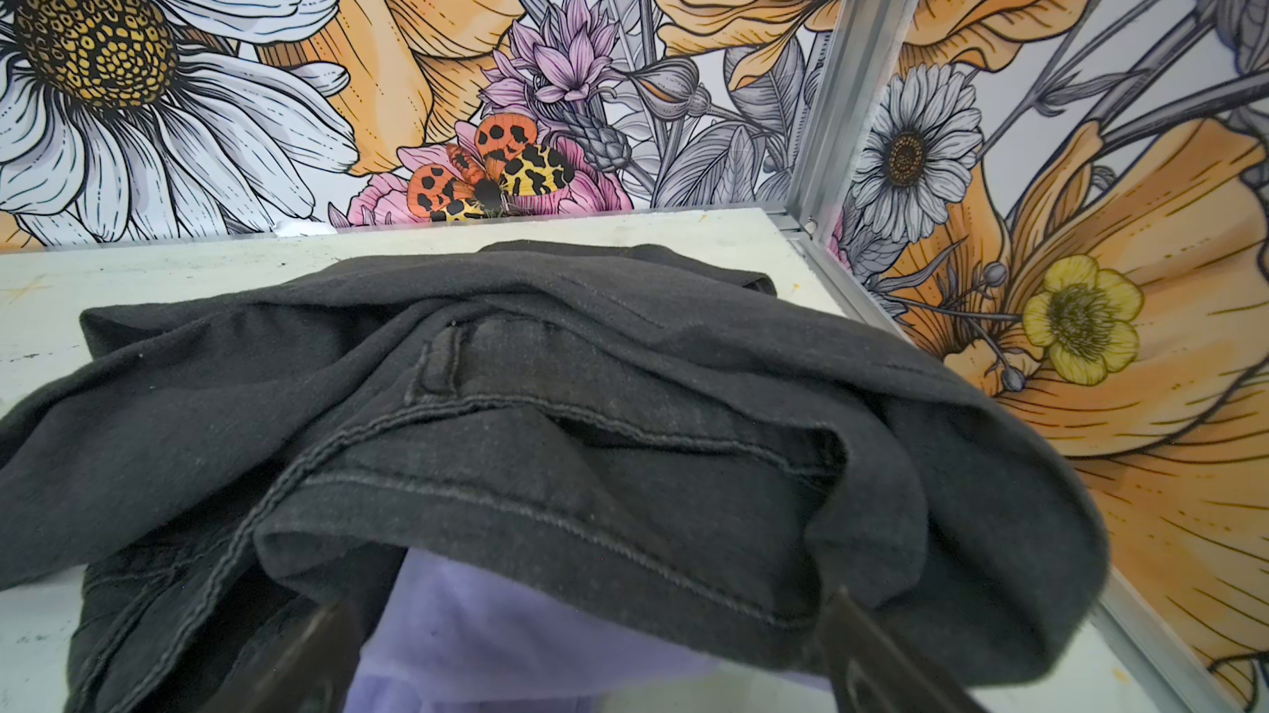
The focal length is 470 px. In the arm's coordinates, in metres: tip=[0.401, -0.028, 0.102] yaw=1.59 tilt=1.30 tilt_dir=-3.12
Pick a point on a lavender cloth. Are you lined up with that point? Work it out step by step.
Lavender cloth: pixel (488, 664)
Where the gripper would land if lowered straight down: (585, 692)
Error right in the image ≈ -0.027 m
Error up in the image ≈ 0.006 m
Image right, in the arm's axes = (cos(yaw), sin(yaw)) = (cos(1.59), sin(1.59)) = (-0.019, 1.000)
Image up, in the arm's axes = (-sin(yaw), cos(yaw)) = (-1.000, -0.019)
Move = error right × image right + error up × image up = -0.027 × (-0.019, 1.000) + 0.006 × (-1.000, -0.019) = (-0.005, -0.027) m
Target = tip + move = (0.401, -0.028) + (-0.005, -0.027) = (0.396, -0.055) m
Distance to move = √((-0.005)² + (-0.027)²) = 0.027 m
Lined up (within 0.02 m)? 0.027 ≥ 0.02, so no
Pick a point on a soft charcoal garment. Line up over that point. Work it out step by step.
Soft charcoal garment: pixel (692, 453)
Where the gripper would land if lowered straight down: (585, 692)
Error right in the image ≈ 0.033 m
Error up in the image ≈ 0.048 m
Image right, in the arm's axes = (cos(yaw), sin(yaw)) = (cos(1.59), sin(1.59)) = (-0.019, 1.000)
Image up, in the arm's axes = (-sin(yaw), cos(yaw)) = (-1.000, -0.019)
Move = error right × image right + error up × image up = 0.033 × (-0.019, 1.000) + 0.048 × (-1.000, -0.019) = (-0.049, 0.032) m
Target = tip + move = (0.401, -0.028) + (-0.049, 0.032) = (0.352, 0.004) m
Distance to move = √((-0.049)² + 0.032²) = 0.059 m
Lined up before moving (within 0.02 m)? 0.059 ≥ 0.02, so no
